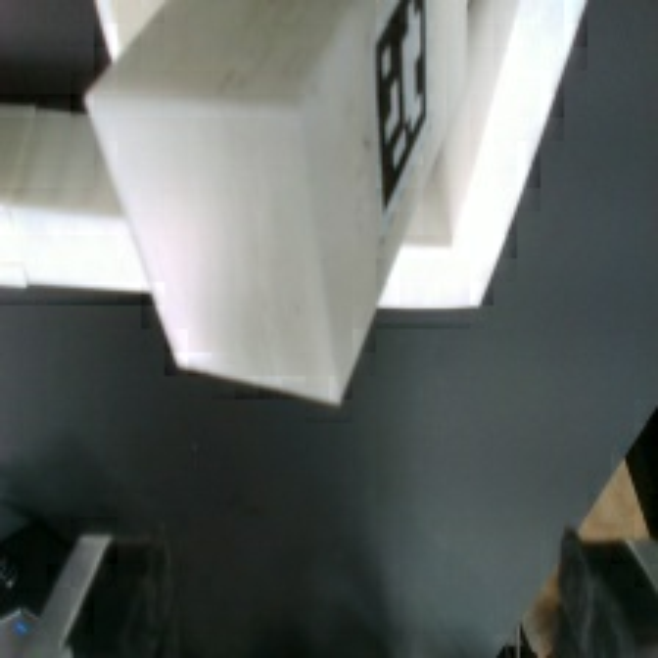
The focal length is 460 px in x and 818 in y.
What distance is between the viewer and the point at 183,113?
2.66 inches

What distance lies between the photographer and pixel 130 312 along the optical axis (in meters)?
0.214

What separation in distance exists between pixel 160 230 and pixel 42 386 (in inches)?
7.47

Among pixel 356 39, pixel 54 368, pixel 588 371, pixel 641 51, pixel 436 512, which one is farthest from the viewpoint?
pixel 436 512

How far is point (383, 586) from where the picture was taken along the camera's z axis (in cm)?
37.0

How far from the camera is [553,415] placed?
285 millimetres

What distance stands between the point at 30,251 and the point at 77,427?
108 mm

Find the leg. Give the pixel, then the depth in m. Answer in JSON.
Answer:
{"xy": [251, 207], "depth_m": 0.071}

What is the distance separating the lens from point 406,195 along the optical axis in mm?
99

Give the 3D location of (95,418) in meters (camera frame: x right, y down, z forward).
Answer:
(-0.125, 0.028, 0.244)

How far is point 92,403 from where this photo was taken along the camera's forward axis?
9.40 inches

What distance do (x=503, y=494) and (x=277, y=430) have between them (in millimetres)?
165

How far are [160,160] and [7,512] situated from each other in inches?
10.73

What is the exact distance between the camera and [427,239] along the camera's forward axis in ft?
0.585

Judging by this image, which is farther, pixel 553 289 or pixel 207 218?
pixel 553 289

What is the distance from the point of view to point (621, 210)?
0.705 ft

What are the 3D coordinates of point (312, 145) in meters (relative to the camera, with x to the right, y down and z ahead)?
(-0.003, -0.014, 0.065)

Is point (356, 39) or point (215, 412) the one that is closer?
point (356, 39)
